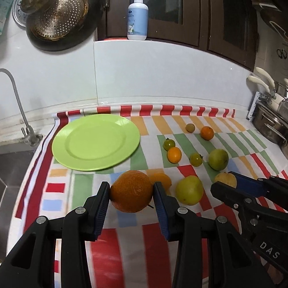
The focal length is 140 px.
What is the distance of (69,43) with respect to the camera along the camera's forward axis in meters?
0.249

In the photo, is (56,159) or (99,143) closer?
(56,159)

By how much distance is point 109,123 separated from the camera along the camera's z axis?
379 millimetres

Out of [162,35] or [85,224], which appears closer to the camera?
[85,224]

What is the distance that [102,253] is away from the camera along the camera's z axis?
139mm

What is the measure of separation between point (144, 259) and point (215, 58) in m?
0.590

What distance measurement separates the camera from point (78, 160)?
0.850ft

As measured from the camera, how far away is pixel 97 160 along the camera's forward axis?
26.9 centimetres

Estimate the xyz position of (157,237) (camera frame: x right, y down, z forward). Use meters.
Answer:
(0.023, 0.138, 0.169)

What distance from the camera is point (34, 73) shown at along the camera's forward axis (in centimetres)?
27.5

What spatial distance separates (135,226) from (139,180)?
0.388 feet

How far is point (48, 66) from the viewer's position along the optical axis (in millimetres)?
282

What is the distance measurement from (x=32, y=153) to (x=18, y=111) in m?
0.202

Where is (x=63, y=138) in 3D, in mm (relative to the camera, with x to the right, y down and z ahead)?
(-208, -17, 308)

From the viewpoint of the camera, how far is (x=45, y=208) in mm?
172

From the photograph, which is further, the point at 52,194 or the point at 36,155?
the point at 36,155

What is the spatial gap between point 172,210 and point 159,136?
0.289 metres
